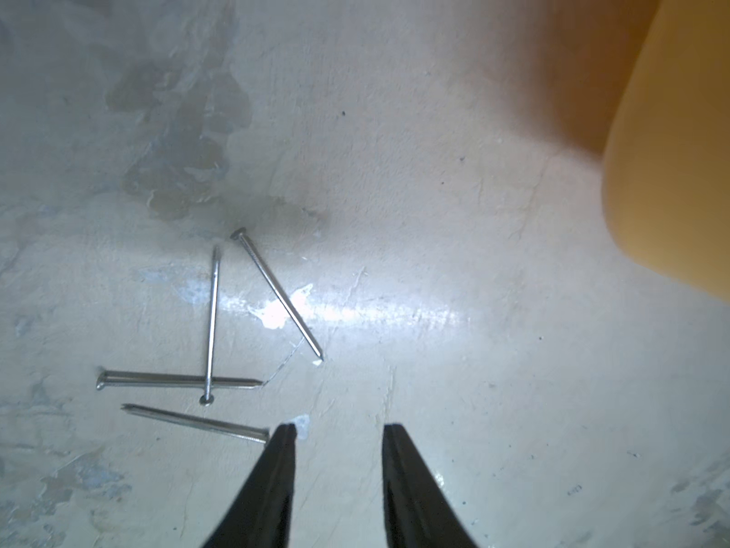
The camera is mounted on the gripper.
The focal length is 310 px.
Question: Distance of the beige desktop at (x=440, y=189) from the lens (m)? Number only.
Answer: 0.137

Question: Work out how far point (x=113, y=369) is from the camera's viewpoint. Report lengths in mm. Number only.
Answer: 137

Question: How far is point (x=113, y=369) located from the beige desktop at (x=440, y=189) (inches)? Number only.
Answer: 6.7

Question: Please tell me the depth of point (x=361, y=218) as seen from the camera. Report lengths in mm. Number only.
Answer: 135

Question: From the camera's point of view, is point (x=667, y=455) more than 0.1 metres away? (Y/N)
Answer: Y

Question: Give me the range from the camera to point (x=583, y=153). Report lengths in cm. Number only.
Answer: 14.5

